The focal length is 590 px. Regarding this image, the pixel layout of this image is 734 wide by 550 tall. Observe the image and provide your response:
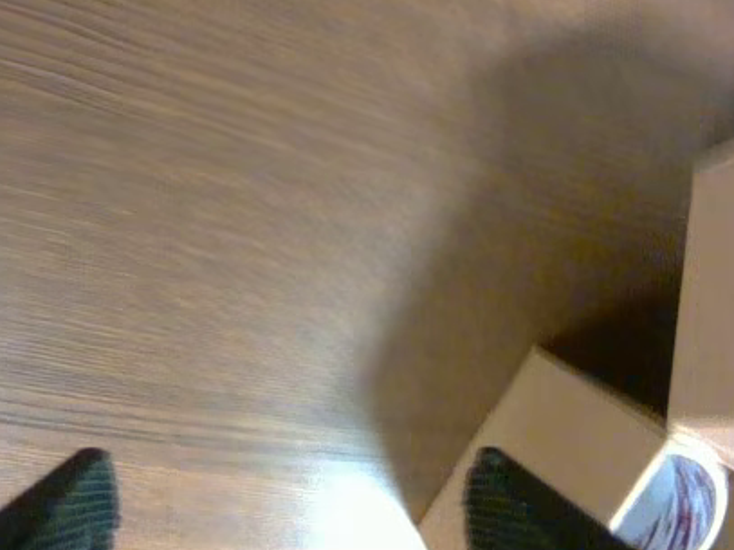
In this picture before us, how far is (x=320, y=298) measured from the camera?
1.010ft

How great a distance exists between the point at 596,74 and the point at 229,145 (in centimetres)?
19.5

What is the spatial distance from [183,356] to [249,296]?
46 mm

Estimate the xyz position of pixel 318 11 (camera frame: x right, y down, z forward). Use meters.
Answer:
(-0.023, -0.123, 0.271)

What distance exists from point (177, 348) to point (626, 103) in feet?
0.891

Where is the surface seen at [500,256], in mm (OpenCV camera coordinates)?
(72, -10, 332)

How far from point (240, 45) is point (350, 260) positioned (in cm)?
11.8

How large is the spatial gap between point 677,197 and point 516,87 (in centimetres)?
12.2

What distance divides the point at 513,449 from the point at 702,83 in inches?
8.87

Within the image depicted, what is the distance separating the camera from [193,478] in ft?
1.031

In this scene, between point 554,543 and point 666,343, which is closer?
point 554,543

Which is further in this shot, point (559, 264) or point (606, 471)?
point (559, 264)

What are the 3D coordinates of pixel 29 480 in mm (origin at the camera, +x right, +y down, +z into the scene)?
(-177, 108, 288)

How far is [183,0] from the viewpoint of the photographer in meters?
0.252

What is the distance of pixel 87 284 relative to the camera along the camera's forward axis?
0.271 meters

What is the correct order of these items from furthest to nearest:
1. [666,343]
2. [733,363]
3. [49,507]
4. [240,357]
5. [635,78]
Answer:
[666,343] → [635,78] → [240,357] → [733,363] → [49,507]

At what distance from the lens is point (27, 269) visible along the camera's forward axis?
0.858 feet

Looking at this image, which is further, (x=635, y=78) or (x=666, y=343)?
(x=666, y=343)

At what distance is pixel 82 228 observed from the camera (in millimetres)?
264

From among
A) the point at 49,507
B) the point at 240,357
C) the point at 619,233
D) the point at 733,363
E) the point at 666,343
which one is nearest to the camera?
the point at 49,507

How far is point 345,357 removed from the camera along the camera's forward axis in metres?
0.321

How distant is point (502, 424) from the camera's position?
1.140 ft

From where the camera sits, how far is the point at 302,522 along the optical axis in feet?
1.117
